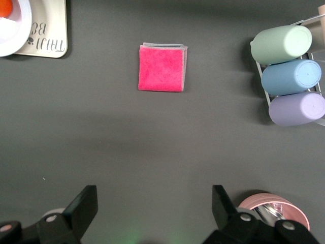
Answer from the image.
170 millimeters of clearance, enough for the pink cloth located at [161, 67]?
Yes.
